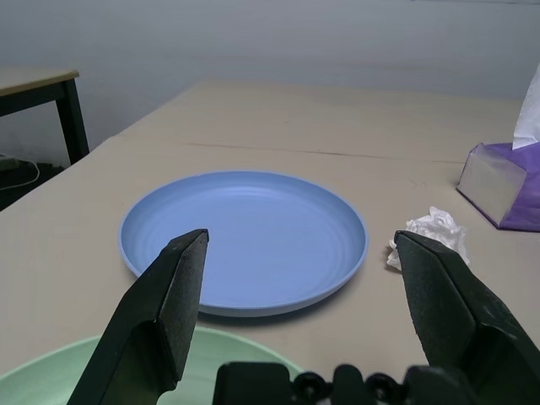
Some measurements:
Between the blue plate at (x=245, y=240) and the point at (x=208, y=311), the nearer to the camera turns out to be the point at (x=208, y=311).
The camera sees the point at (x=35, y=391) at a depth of 6.1 inches.
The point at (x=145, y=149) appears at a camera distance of 18.4 inches.
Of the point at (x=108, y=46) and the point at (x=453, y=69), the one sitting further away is the point at (x=108, y=46).
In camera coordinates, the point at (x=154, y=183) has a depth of 14.6 inches.
